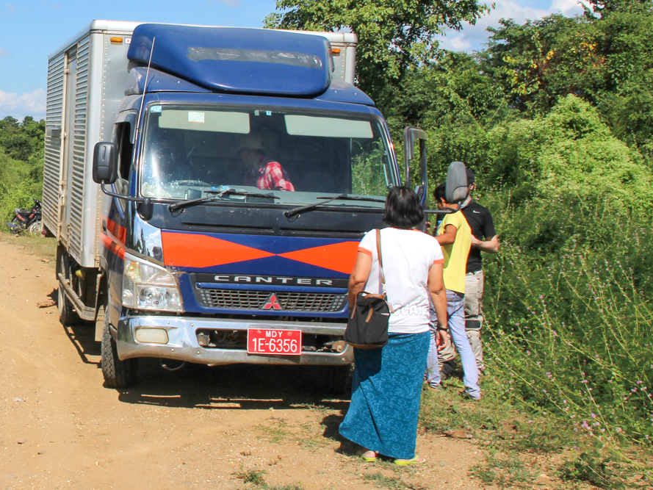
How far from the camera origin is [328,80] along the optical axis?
21.0 feet

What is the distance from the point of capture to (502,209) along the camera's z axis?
9.97 m

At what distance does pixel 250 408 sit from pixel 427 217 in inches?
89.3

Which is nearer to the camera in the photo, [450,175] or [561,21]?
[450,175]

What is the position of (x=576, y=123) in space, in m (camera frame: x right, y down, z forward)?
(4.10, -1.98, 12.53)

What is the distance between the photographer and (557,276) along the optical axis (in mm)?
7411

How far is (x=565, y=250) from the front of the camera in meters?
8.16

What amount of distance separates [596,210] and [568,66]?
16429 millimetres

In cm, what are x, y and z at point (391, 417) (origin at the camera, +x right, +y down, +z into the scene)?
(40, 106, 470)

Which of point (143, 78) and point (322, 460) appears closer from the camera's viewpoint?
point (322, 460)

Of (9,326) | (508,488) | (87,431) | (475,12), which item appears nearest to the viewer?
(508,488)

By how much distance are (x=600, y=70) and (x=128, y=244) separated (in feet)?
66.5

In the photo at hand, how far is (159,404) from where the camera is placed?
606 centimetres

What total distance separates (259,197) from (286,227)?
0.30m

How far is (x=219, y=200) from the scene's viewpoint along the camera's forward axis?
5.44m

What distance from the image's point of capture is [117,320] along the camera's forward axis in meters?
5.66

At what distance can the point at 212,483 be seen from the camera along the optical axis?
14.2ft

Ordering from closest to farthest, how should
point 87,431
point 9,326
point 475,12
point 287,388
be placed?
1. point 87,431
2. point 287,388
3. point 9,326
4. point 475,12

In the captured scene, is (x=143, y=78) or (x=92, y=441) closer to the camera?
(x=92, y=441)

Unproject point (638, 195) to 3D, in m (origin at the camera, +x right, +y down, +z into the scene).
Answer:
(4.39, -0.69, 10.79)

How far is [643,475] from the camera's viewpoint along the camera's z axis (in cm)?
440

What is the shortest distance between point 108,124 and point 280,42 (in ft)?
5.66

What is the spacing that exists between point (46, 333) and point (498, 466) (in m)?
5.82
